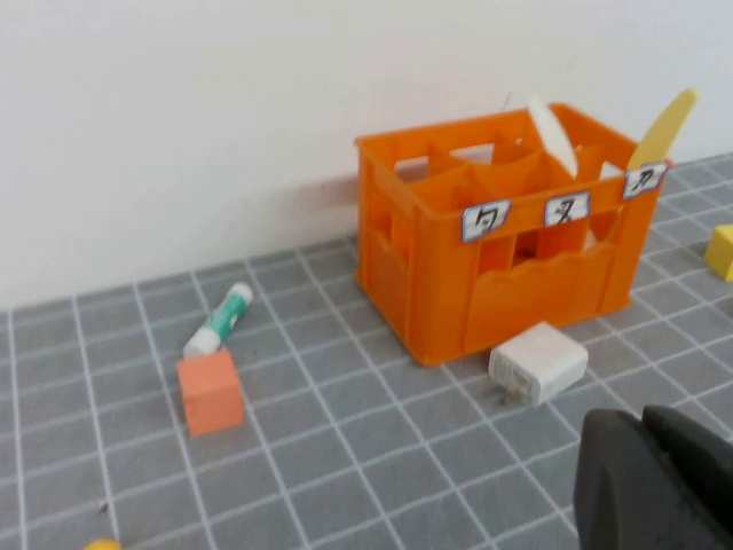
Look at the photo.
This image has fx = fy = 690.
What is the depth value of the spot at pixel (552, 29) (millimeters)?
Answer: Roughly 654 millimeters.
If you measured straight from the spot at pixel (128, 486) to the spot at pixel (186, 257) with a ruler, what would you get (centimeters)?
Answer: My estimate is 24 centimeters.
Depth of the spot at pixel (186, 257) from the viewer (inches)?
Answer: About 25 inches.
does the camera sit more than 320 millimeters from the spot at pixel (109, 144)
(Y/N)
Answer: Y
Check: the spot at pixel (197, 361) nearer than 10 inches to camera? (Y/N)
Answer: N
